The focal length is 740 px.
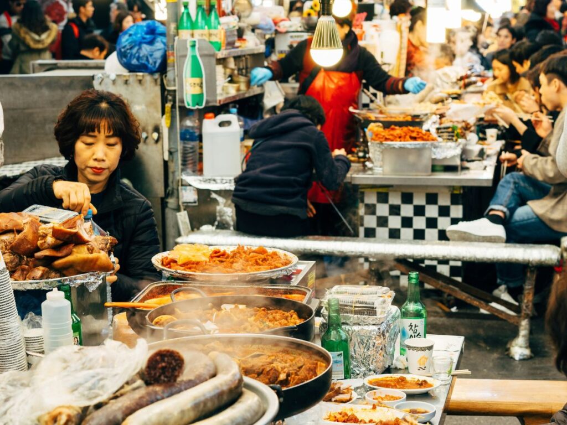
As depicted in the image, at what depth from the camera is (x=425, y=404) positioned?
262cm

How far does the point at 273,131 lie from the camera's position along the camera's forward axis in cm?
604

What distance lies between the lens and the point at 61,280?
2516 mm

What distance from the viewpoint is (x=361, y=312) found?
295 centimetres

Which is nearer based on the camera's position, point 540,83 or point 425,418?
point 425,418

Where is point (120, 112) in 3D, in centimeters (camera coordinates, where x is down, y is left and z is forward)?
(-52, 84, 382)

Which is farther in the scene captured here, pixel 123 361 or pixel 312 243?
pixel 312 243

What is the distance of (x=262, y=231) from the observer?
20.7 feet

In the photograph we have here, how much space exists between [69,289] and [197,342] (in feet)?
2.04

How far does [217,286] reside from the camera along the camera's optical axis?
3145 millimetres

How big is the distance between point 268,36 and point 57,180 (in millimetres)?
6561

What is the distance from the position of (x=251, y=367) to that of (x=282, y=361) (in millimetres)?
115

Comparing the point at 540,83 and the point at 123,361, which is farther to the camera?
the point at 540,83

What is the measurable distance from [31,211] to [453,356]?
1.85 metres

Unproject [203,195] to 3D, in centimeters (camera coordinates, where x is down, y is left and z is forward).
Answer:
(-15, 72, 668)

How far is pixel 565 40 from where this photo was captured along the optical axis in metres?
14.8

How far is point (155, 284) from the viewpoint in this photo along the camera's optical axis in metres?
3.16

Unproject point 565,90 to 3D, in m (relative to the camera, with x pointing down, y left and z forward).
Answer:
(-1.05, -2.42, 6.36)

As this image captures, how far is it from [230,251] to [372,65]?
4737mm

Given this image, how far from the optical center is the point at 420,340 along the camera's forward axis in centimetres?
296

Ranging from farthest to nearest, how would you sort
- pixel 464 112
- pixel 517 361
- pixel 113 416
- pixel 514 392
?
1. pixel 464 112
2. pixel 517 361
3. pixel 514 392
4. pixel 113 416

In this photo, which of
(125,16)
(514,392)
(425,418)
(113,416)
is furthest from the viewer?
(125,16)

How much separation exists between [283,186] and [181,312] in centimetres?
333
